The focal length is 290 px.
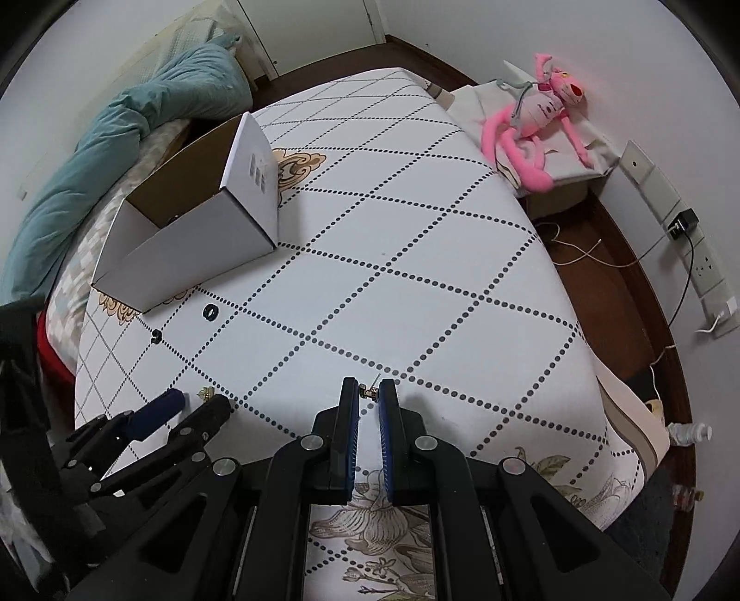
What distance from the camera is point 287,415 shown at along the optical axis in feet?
0.513

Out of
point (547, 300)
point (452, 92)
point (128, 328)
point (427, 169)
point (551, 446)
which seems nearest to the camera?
point (551, 446)

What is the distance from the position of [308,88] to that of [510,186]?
1.516 metres

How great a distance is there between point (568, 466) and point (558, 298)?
3.78 inches

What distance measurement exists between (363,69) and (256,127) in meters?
1.684

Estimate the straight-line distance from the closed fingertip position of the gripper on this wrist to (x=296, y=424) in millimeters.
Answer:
57

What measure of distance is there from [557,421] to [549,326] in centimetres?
5.3

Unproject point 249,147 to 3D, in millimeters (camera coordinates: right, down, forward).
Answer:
(-93, -130, 181)

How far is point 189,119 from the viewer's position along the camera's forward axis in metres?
0.691

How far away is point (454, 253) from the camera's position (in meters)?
0.168

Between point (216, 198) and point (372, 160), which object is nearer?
point (216, 198)

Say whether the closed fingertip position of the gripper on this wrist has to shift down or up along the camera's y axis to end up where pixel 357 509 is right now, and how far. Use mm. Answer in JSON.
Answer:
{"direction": "down", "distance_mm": 70}

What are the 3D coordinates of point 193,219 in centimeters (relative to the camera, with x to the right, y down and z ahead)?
(-11.3, -6.1, 15.3)

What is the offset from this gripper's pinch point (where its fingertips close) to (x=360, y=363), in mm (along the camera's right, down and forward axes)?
(-5, -8, 29)

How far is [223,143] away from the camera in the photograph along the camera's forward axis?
0.209 meters

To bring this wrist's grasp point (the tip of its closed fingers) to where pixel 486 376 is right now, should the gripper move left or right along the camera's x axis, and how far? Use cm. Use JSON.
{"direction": "right", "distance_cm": 6.2}

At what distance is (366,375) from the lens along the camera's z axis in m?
0.155

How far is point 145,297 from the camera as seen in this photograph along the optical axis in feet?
0.686

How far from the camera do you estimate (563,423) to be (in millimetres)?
116

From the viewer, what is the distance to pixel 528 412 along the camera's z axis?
0.124 metres

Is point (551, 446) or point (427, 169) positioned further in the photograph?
point (427, 169)

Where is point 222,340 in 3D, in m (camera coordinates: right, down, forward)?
(-0.106, 0.020, 0.188)

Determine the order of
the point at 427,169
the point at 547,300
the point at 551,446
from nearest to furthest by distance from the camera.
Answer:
the point at 551,446, the point at 547,300, the point at 427,169

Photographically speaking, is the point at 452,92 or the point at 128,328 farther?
the point at 452,92

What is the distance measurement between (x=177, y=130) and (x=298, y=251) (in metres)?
0.884

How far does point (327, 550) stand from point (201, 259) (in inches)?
8.60

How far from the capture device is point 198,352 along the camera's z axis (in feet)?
0.624
